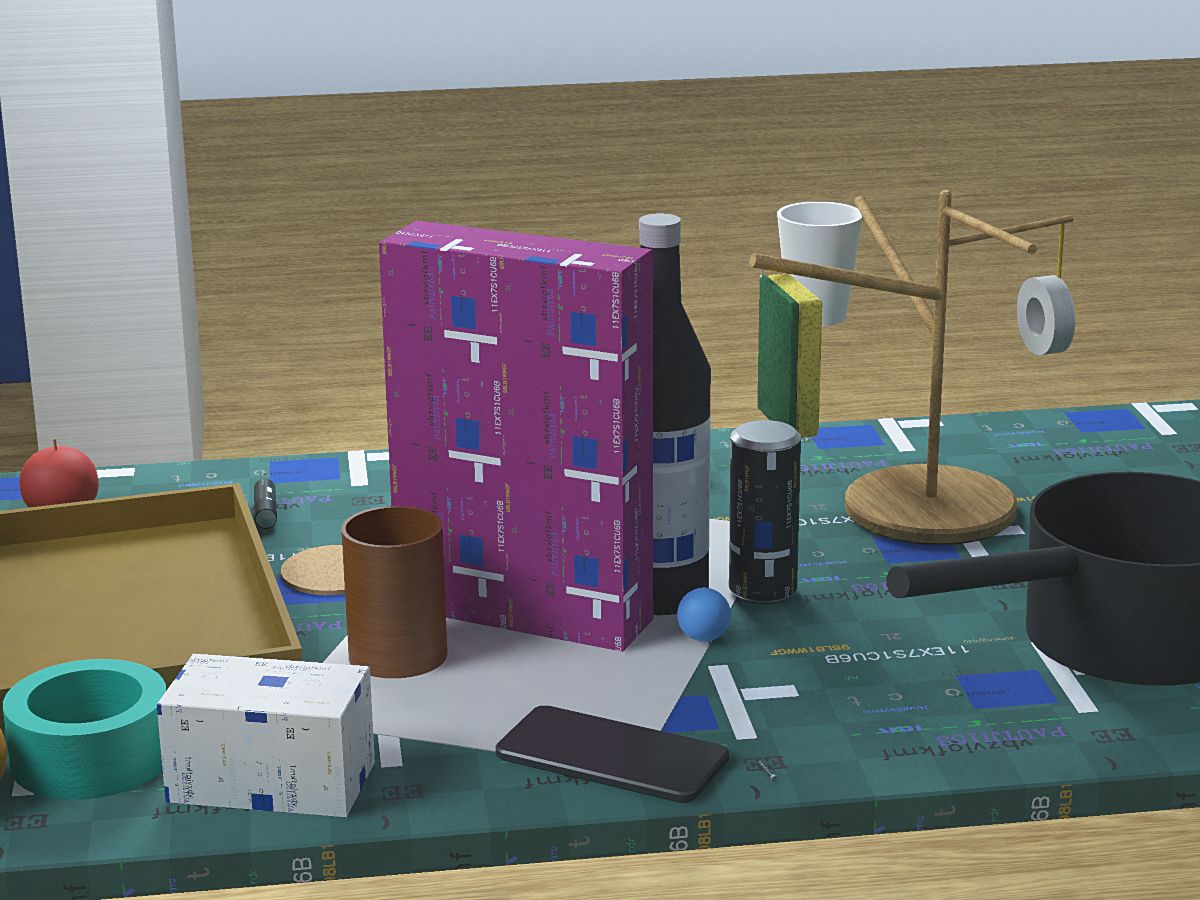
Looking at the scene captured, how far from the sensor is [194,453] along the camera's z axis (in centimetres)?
355.0

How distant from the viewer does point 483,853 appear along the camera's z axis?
1493mm

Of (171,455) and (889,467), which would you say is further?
(171,455)

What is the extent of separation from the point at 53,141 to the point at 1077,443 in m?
1.763

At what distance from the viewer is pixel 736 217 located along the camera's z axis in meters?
5.054

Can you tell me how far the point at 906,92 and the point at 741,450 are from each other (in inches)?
177.39

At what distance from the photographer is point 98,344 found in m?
3.417

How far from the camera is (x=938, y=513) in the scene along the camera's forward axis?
1906 millimetres

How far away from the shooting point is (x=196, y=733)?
58.91 inches

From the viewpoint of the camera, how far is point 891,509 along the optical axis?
6.282ft

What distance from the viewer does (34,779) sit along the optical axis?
152.9 centimetres

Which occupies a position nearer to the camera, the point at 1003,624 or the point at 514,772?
the point at 514,772

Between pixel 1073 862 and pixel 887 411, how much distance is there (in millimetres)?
1420

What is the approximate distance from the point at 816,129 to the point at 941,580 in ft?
14.056

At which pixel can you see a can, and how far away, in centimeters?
(764,511), 174.9 centimeters

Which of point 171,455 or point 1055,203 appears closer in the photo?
point 171,455

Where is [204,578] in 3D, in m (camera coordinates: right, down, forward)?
(-0.311, 0.101, 1.828)

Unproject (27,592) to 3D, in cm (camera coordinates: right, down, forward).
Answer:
(-44.5, 11.1, 180.7)
